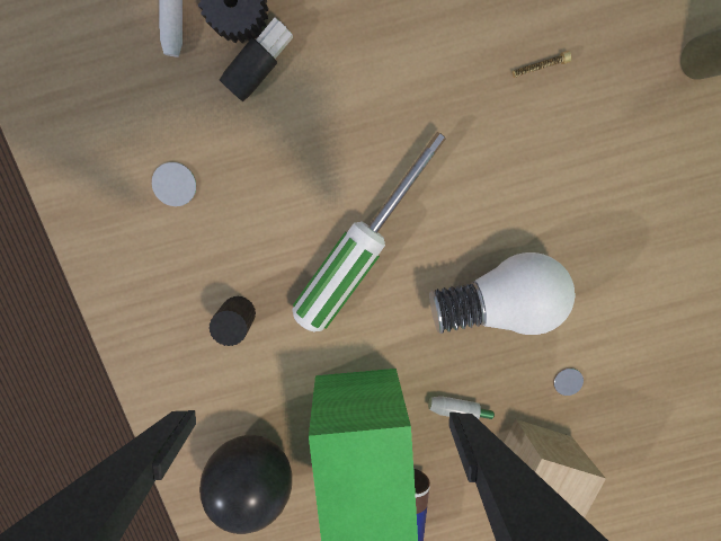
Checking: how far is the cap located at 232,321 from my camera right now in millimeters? 260
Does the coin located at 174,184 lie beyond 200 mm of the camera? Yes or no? yes
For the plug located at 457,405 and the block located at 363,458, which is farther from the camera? plug
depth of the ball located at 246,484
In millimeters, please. 261
